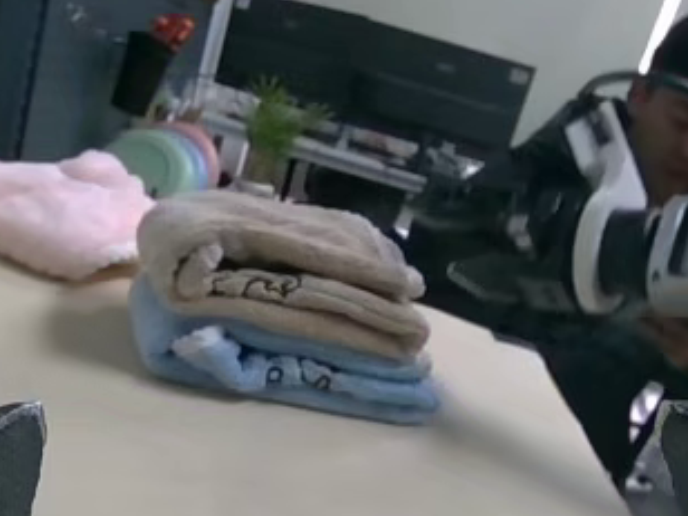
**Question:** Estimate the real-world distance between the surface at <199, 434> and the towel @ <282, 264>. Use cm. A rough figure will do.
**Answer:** 11

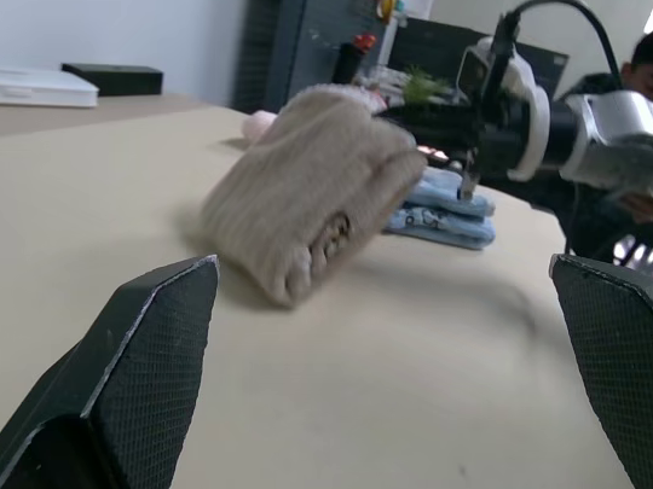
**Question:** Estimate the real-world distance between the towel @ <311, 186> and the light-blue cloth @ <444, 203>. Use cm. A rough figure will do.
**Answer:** 21

